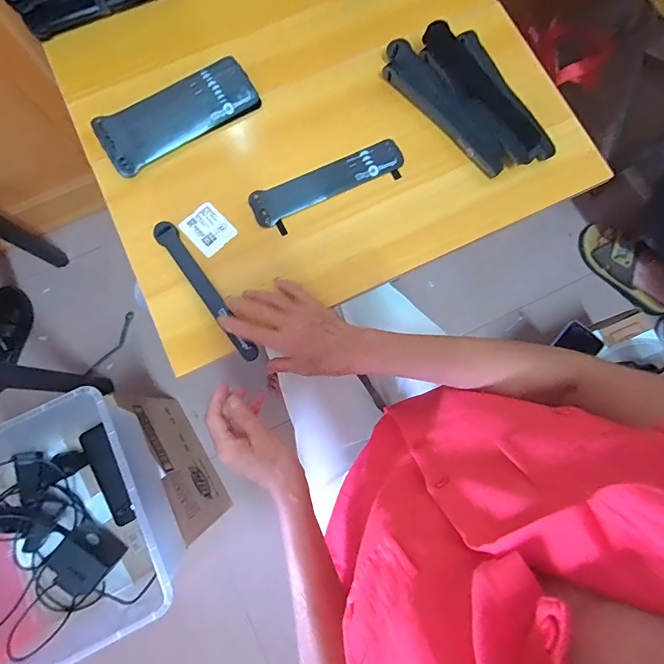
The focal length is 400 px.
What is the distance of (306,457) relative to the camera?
1.821ft

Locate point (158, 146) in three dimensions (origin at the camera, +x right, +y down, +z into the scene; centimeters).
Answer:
(-22.0, -23.5, 51.0)

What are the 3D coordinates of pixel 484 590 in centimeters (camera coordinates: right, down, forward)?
(7.2, 12.2, 19.0)

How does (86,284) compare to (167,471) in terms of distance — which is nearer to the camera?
(167,471)

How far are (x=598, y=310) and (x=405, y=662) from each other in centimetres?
103.7

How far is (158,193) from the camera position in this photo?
0.50 metres

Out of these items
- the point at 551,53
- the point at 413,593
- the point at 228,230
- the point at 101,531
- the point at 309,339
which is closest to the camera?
the point at 413,593

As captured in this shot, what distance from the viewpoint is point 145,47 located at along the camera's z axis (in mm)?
575

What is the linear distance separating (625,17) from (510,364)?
2.706 ft

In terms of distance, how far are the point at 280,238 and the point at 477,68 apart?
0.32 meters

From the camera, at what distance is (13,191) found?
93.2 cm

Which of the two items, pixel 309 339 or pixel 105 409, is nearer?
pixel 309 339

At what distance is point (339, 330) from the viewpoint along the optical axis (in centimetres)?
43.0

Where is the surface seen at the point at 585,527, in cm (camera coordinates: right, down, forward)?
(11.4, 8.8, 18.0)

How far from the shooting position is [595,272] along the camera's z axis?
1.00 m

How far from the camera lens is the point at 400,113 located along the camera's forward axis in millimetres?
530

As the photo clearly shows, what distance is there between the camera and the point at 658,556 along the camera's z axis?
0.526 feet

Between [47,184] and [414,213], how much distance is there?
943 mm

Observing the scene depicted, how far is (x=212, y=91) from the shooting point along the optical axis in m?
0.51

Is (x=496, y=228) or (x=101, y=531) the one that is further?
(x=101, y=531)

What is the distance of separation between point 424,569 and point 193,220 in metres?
0.44

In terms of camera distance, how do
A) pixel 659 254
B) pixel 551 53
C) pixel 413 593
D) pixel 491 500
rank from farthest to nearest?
pixel 659 254 → pixel 551 53 → pixel 491 500 → pixel 413 593

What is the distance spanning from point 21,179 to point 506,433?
1148mm
